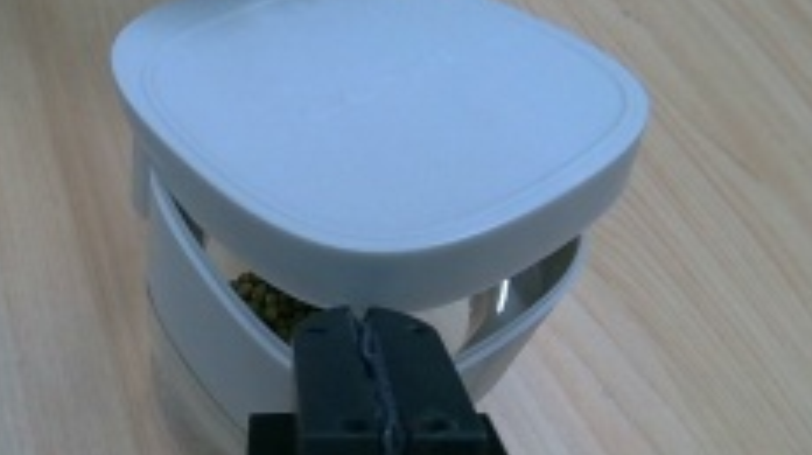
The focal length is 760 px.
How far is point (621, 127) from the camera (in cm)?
13.0
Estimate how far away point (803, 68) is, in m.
0.36
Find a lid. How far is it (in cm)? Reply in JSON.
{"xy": [386, 131], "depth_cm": 12.6}
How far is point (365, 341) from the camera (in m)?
0.10
